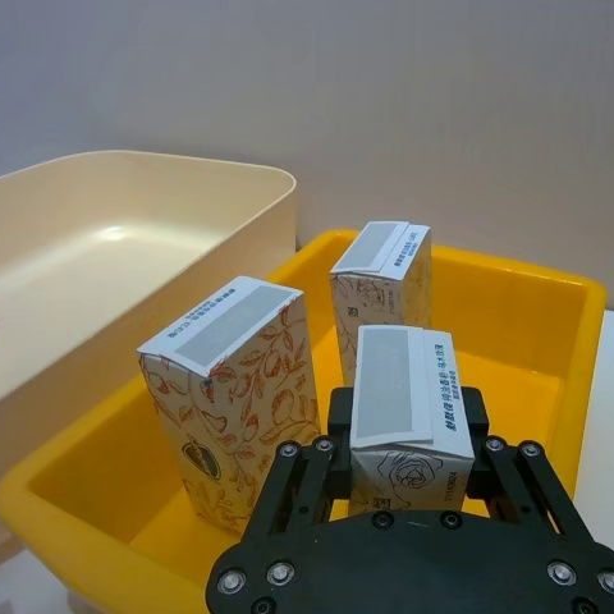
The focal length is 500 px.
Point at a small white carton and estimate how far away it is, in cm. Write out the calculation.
Position in the image: (412, 448)
Edges: (352, 418), (466, 418)
Span in the image = 466 − 352 = 114 px
Actual span ≈ 3.4 cm
Depth = focal length × actual span / span in the image = 500 × 3.4 / 114 = 14.9 cm
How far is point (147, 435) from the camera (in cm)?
21.7
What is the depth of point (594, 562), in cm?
11.0
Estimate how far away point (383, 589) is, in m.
0.106
